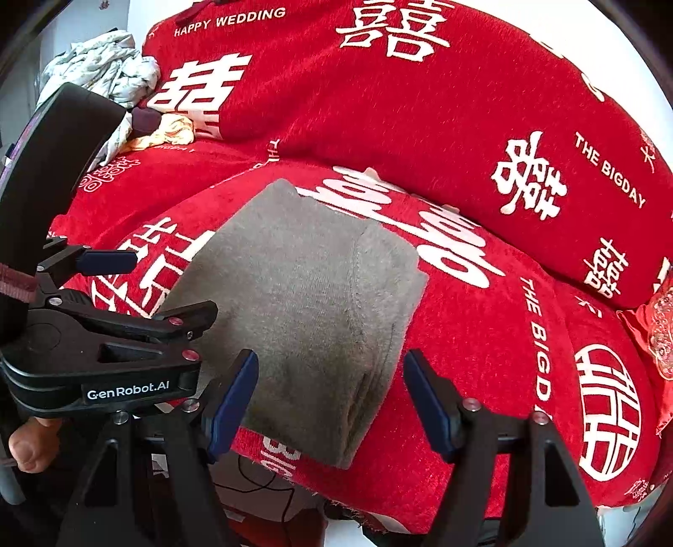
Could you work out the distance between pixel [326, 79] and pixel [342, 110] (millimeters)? 89 millimetres
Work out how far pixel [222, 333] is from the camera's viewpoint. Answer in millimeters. 185 millimetres
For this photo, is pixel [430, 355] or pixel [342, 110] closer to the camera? pixel [430, 355]
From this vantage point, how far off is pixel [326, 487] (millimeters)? 194 millimetres
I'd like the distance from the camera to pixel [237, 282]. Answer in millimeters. 214 millimetres
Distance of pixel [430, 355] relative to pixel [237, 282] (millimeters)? 199 millimetres
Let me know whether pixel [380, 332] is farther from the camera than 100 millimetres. yes
